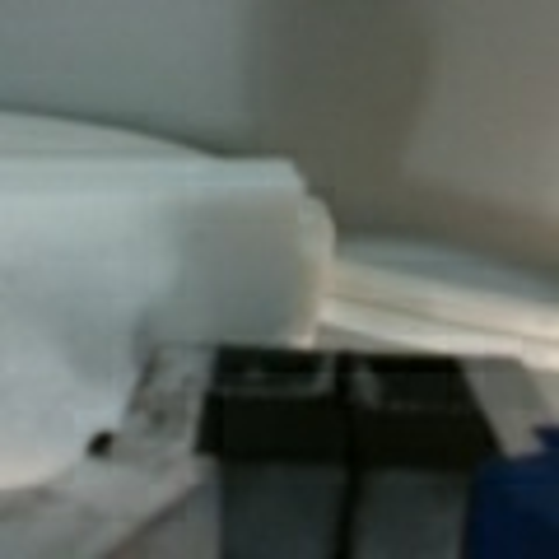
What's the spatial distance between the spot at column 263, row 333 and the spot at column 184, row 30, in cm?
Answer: 2.9cm
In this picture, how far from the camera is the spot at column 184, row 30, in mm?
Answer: 66mm
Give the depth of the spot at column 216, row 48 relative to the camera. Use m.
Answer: 0.067m
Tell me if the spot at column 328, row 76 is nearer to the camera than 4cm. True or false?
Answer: False
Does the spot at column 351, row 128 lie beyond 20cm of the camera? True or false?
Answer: False
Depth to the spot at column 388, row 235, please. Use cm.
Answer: 7.6cm
